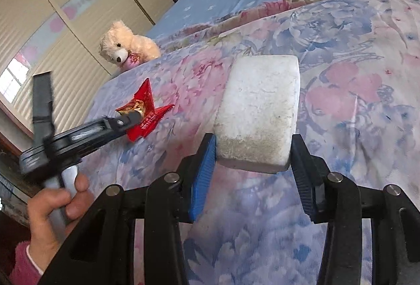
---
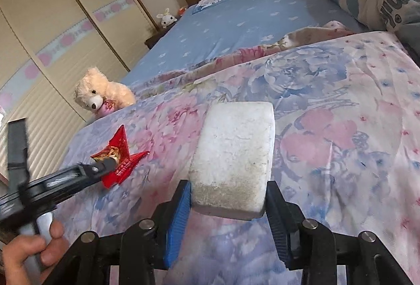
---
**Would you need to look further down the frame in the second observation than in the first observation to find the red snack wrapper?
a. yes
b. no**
a

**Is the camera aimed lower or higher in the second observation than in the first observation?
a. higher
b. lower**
a

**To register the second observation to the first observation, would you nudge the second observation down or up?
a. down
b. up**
b

